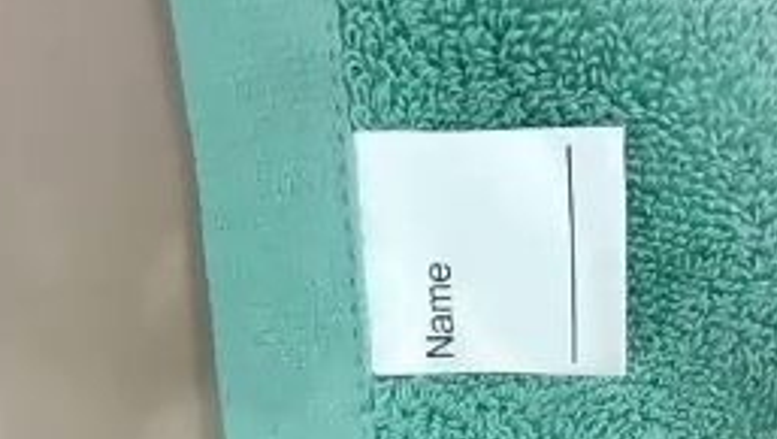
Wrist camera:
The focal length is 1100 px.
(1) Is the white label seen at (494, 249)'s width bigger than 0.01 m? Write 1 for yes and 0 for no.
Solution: 1
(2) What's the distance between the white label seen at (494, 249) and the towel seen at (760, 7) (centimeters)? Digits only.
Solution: 4.3
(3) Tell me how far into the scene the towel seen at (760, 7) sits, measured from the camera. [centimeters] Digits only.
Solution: 11.7
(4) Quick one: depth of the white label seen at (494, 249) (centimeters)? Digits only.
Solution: 13.0
